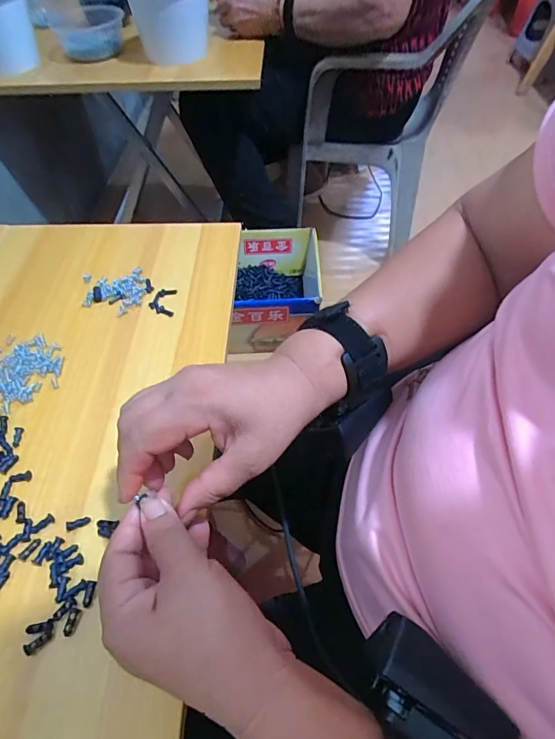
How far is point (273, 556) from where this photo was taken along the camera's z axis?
734 millimetres

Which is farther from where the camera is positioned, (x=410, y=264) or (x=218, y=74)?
(x=218, y=74)

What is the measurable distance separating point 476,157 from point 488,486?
2.03 meters

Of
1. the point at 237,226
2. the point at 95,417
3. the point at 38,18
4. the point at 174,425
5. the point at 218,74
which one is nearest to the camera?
the point at 174,425

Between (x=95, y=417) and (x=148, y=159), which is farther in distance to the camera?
(x=148, y=159)

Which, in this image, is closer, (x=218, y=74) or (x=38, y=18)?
(x=218, y=74)

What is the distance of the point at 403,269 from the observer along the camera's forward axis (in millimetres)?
303

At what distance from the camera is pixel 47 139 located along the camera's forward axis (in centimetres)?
92.7

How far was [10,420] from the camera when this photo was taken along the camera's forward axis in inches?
13.49

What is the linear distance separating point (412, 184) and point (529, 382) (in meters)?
1.04

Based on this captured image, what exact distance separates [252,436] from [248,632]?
99 millimetres

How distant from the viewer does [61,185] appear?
109.8cm

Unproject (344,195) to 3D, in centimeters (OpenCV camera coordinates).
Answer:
(21.8, -57.0, 145.3)

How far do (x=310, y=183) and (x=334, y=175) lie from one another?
4.25 inches

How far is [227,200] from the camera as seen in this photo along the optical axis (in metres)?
1.19

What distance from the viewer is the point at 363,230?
1419 millimetres

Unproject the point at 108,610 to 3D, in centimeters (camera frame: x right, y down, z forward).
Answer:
(-8.3, 11.9, 18.9)

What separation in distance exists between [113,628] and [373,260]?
1.24m

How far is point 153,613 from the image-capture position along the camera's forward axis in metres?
0.18

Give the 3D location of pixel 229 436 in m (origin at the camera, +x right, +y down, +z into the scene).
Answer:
(-0.029, 0.040, 0.237)

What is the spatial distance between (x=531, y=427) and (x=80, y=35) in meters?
0.98

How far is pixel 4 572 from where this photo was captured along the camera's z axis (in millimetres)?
269

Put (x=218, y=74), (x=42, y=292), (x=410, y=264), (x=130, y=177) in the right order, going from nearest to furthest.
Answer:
(x=410, y=264), (x=42, y=292), (x=218, y=74), (x=130, y=177)
